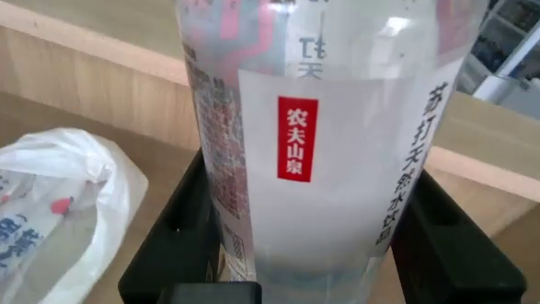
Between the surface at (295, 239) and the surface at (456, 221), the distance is 0.046 metres.
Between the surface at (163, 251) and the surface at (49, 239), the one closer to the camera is the surface at (163, 251).
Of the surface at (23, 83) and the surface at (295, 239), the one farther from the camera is the surface at (23, 83).
